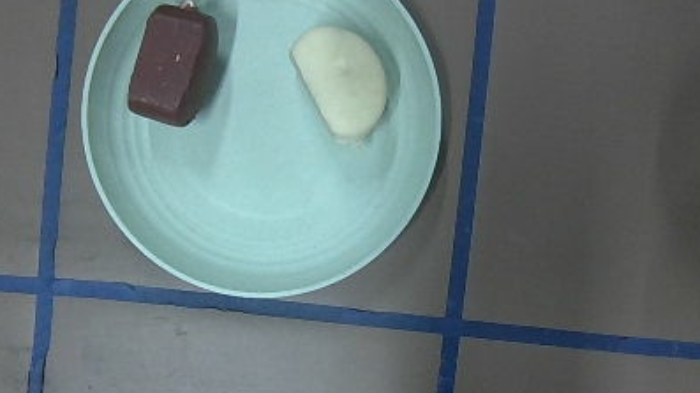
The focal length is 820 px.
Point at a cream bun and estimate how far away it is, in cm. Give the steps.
Pixel: (344, 83)
Opposite edges: (317, 28), (374, 129)
Span in the image = √((374 - 317)² + (129 - 28)²) = 116 px
Real span ≈ 6.2 cm
Depth = focal length · real span / span in the image = 820 · 6.2 / 116 = 43.8 cm
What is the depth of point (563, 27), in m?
0.472
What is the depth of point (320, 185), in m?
0.474
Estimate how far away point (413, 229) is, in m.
0.477
